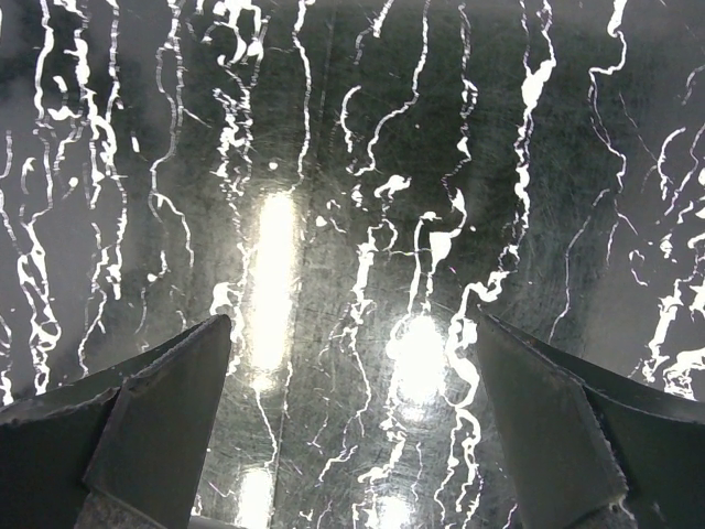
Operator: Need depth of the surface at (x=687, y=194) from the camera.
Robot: 249 millimeters
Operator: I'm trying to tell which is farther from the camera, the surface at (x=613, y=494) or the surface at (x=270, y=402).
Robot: the surface at (x=270, y=402)
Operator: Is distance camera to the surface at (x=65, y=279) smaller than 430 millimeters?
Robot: yes
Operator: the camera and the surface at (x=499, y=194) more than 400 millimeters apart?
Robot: no
